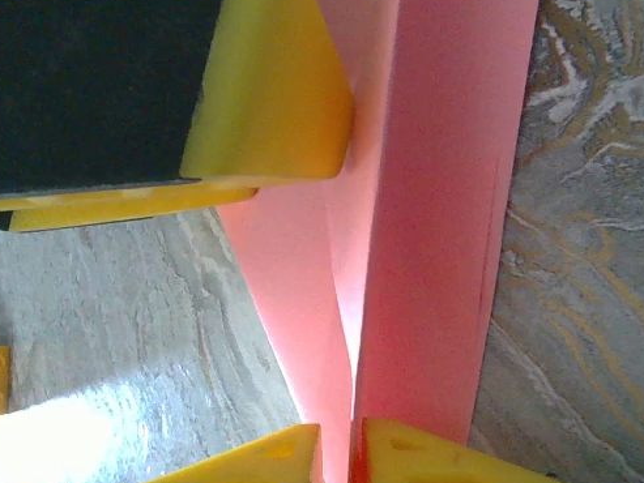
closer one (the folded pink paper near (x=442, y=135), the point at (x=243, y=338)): the folded pink paper near (x=442, y=135)
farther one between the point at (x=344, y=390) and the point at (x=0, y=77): the point at (x=344, y=390)
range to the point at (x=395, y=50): 103mm
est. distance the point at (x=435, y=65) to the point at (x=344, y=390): 69mm
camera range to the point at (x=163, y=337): 158mm
